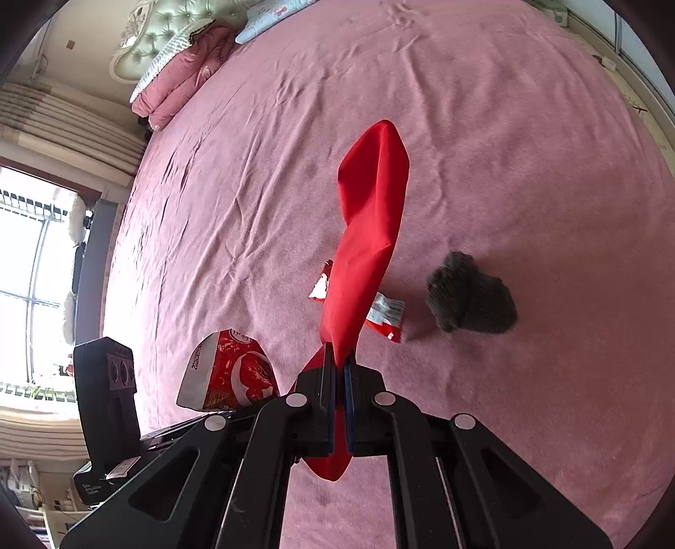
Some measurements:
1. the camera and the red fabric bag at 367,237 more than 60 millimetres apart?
Yes.
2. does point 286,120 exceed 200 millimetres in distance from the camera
Yes.
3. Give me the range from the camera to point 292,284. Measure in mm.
About 313 millimetres.
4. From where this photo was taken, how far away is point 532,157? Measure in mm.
About 185 millimetres.
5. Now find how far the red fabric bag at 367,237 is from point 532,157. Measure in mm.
About 223 millimetres.
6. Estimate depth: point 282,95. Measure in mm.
About 423 millimetres.
